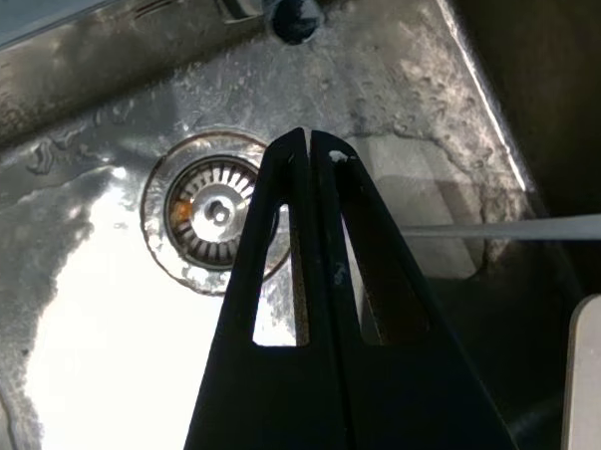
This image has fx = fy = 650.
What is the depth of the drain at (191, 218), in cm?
44.6
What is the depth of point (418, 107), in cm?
49.3
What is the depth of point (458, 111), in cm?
50.2
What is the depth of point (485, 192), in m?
0.510
